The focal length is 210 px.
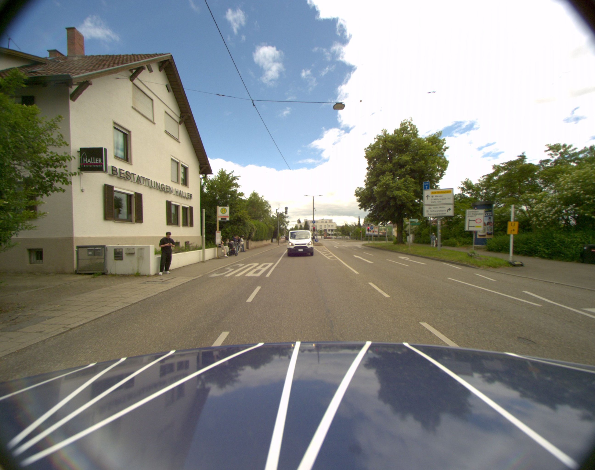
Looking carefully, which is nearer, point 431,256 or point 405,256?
point 431,256

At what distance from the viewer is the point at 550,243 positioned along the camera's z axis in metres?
11.3

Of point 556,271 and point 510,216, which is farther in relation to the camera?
point 510,216

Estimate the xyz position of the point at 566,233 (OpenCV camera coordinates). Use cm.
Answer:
(1533, -19, 1196)

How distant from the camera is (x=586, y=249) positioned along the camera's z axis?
31.4 feet

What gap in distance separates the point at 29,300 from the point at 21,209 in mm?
3073

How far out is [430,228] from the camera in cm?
2923

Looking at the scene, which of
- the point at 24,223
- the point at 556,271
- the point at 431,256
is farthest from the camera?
the point at 431,256

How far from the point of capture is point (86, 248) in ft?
28.1

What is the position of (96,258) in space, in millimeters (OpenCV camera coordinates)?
(-7668, 789, 7913)

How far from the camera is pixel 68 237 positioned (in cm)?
810

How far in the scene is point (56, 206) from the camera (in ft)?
26.6

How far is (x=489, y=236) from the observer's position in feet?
59.2

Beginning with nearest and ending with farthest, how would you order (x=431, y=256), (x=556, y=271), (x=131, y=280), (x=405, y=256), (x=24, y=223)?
1. (x=24, y=223)
2. (x=131, y=280)
3. (x=556, y=271)
4. (x=431, y=256)
5. (x=405, y=256)

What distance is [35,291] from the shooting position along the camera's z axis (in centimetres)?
631

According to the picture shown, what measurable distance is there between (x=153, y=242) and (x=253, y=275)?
7679 mm

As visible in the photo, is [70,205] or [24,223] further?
[70,205]

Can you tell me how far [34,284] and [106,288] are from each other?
9.18 ft

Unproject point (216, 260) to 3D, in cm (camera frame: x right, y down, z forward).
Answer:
(-547, 151, 1388)

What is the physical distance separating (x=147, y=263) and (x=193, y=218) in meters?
9.73

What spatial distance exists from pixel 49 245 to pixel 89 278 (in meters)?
2.10

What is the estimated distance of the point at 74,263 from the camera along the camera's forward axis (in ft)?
26.7

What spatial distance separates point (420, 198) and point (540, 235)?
1111cm
